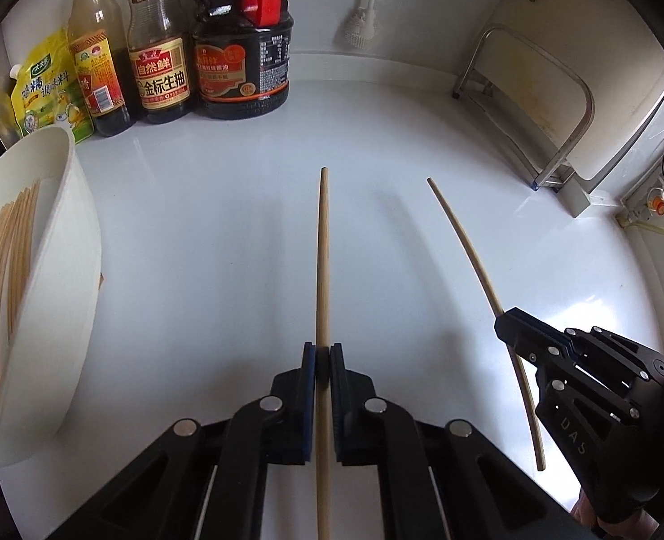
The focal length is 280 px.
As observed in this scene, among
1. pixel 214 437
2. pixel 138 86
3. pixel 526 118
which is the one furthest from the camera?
pixel 526 118

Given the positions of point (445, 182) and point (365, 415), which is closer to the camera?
point (365, 415)

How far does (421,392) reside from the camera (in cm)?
15.0

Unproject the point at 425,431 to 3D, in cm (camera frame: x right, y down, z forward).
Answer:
(3.0, 5.1, 7.2)

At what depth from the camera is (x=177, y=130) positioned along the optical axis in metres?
0.23

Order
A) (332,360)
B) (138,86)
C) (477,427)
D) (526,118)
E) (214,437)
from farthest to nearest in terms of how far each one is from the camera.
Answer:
1. (526,118)
2. (138,86)
3. (477,427)
4. (332,360)
5. (214,437)

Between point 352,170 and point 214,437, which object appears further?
point 352,170

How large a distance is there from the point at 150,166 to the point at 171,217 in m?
0.08

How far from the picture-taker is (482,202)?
24.0 centimetres

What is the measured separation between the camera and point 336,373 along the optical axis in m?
0.10

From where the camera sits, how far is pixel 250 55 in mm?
182

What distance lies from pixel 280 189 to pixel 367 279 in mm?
95

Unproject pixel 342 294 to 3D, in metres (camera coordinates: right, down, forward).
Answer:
(0.006, 0.016, 0.172)

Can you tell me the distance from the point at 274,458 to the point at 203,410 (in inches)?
3.38

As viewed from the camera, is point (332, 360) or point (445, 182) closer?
point (332, 360)

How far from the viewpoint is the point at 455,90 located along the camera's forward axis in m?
0.35

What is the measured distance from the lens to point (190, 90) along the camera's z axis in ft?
0.73

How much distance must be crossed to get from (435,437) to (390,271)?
12.7cm

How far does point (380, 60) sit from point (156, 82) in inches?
11.26

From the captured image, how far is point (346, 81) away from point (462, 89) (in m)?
0.20

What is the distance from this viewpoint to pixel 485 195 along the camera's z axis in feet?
0.81

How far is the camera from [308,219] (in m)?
0.20

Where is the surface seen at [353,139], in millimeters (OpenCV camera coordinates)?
(21, -129, 249)
